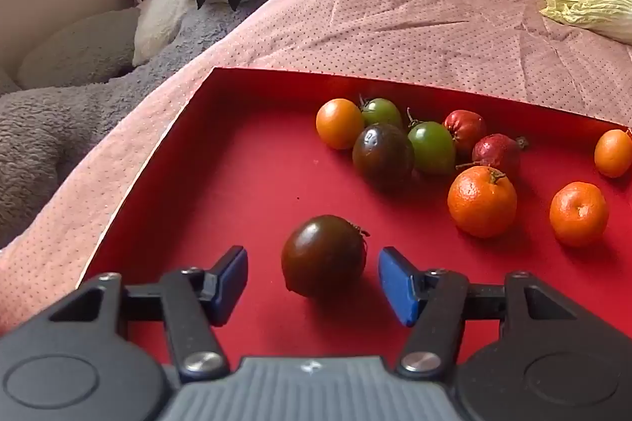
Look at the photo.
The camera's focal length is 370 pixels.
Looking at a see-through print of this image from the printed side, is the dark purple fruit located at (325, 252) to the right or left of the grey plush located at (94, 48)?
right
If this photo were flipped vertically, which side would the grey plush be on, right or left?
left
If both were identical tools, which would look larger to this wrist camera, the grey plush or the dark purple fruit located at (325, 252)?
the dark purple fruit
If detections are sorted by top-left-origin y in descending order, which comes first, the grey plush or the dark purple fruit located at (325, 252)?
the dark purple fruit
